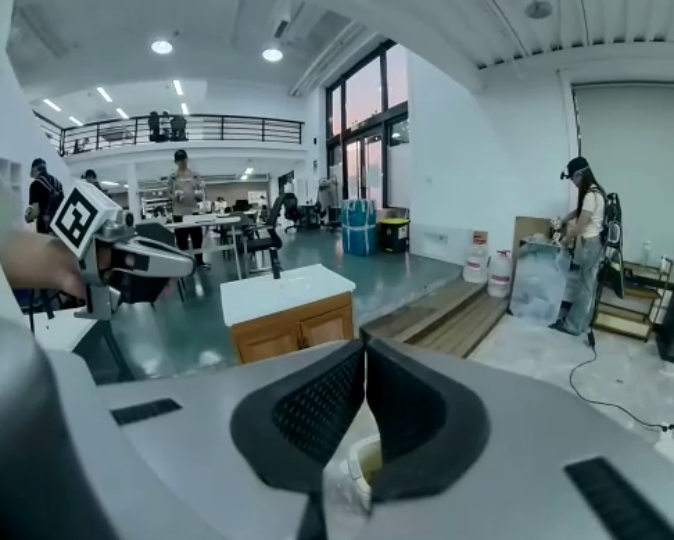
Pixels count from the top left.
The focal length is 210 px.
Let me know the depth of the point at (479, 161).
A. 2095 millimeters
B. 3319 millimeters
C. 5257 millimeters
A.
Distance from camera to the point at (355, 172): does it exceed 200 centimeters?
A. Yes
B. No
A.
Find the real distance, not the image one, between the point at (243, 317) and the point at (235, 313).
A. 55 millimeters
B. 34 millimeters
A.
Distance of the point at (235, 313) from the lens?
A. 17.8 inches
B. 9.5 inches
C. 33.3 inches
C.
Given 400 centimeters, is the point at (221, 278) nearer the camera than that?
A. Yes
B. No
A.
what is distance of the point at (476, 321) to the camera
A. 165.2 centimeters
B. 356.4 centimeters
A.
